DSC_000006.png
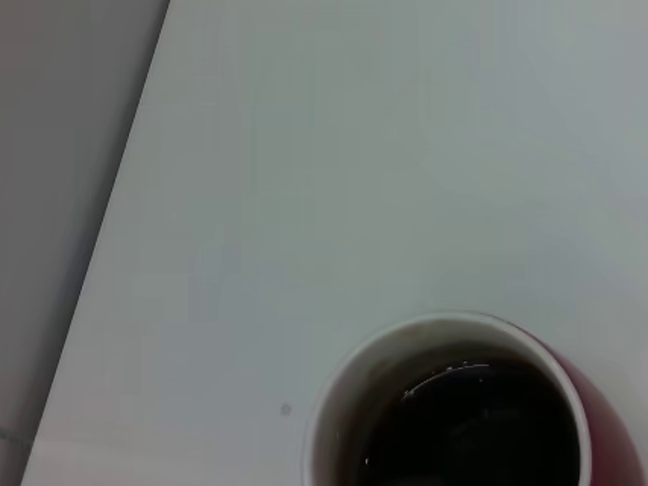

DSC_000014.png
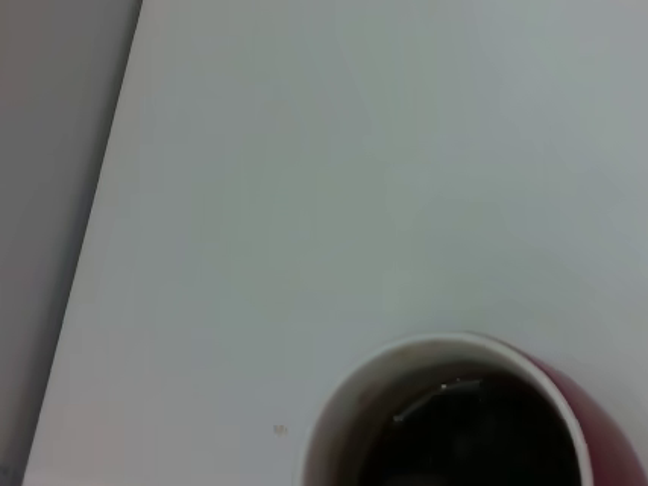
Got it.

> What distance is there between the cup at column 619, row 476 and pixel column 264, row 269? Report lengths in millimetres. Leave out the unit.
160
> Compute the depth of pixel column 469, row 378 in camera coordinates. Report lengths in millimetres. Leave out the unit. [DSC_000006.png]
318
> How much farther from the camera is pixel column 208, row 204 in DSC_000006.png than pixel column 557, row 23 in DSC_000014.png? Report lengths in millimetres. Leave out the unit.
58
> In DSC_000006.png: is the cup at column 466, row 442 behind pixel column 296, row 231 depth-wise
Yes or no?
No.
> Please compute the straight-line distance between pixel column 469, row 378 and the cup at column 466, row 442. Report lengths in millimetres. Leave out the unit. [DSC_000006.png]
22
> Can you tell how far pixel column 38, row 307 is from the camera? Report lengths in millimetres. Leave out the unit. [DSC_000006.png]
422
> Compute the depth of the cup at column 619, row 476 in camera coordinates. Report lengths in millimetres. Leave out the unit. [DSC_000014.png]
308
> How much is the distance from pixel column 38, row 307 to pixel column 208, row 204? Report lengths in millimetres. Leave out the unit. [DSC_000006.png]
91
